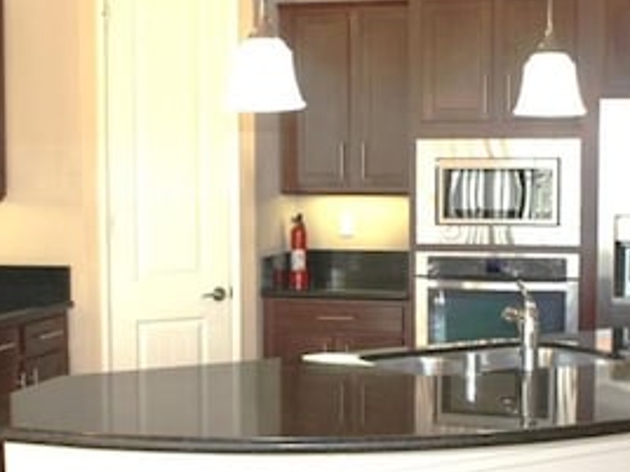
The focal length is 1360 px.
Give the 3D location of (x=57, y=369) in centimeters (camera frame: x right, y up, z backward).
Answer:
(-111, -58, -581)

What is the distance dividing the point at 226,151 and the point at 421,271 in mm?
1031

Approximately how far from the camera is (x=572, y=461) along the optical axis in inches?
142

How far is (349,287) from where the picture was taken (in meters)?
6.76

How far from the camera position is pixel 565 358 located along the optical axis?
4.33 metres

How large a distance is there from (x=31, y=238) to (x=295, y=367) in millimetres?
2338

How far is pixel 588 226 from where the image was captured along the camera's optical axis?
19.5 ft

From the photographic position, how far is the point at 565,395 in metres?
3.63

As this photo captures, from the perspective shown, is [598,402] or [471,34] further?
[471,34]

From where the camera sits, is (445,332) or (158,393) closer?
(158,393)

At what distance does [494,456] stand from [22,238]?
3133 mm

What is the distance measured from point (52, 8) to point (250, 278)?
1473 millimetres

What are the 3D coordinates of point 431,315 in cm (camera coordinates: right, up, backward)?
(53, -36, -612)

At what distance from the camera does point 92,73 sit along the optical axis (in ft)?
19.2

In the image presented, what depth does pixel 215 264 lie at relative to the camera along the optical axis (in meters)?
6.15

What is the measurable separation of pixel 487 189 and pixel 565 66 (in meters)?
2.39

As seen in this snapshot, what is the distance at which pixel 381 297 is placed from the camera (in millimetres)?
6230

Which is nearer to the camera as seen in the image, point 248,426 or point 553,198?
point 248,426

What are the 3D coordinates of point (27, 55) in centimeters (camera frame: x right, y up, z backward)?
(-124, 78, -593)

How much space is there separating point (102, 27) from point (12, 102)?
20.6 inches

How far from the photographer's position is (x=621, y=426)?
10.8 ft
